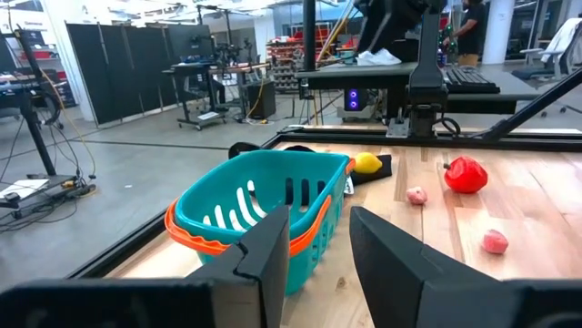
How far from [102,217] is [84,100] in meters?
3.33

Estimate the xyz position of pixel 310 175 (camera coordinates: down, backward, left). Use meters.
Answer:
(0.013, -0.444, -0.025)

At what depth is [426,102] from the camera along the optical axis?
2.198 feet

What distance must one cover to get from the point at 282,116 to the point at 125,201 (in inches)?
108.48

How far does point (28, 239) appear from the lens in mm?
2202

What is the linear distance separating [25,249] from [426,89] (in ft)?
9.03

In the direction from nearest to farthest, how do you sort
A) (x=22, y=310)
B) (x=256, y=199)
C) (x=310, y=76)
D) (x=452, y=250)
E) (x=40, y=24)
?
(x=22, y=310) < (x=452, y=250) < (x=256, y=199) < (x=310, y=76) < (x=40, y=24)

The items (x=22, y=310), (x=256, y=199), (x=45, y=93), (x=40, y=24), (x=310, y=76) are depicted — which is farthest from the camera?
(x=40, y=24)

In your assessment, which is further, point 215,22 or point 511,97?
point 215,22

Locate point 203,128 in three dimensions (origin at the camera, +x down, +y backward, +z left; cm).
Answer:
(-60.0, -455.4, 139.7)

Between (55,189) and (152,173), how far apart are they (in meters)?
0.89

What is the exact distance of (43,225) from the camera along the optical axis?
2.36 metres

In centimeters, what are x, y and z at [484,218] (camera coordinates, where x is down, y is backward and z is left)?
(7.3, -41.6, -27.2)

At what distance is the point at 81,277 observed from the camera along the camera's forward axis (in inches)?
13.47

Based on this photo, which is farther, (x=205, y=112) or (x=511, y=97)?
(x=205, y=112)

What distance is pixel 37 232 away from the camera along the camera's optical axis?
228.5 centimetres

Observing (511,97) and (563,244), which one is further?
(511,97)

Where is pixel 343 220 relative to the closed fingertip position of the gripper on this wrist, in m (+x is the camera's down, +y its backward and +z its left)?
(0.060, -0.321, -0.062)

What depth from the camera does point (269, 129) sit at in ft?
13.59

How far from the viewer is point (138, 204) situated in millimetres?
2555

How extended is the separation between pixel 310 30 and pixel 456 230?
921 mm

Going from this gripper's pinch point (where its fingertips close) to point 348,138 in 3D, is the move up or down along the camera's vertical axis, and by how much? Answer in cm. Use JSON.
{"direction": "up", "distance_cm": 9.5}

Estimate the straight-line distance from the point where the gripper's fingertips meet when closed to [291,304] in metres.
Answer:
0.22

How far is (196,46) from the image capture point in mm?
5027

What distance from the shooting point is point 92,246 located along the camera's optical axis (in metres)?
2.06

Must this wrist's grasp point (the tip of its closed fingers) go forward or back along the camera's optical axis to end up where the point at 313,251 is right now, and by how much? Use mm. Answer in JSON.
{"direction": "forward", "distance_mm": 192}

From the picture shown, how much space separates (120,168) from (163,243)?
3.42 metres
